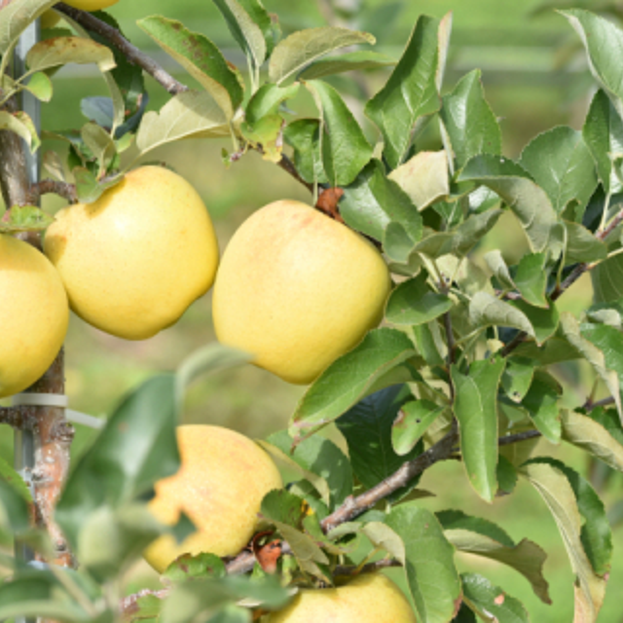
Q: Compute the norm of the vector from the yellow apple at (298,291) to the green leaf at (119,464). Write numbers in words.
A: Twenty-two centimetres.
Q: I'm wondering whether the yellow apple at (298,291) is less wide than 3.8 centimetres. (yes/no)
A: No.
Q: What depth does the camera see the yellow apple at (298,291) at? Write numbers in words.
A: Sixty-six centimetres.
Q: What is the depth value of the green leaf at (119,464)? Write numbers in words.
A: Forty-six centimetres.
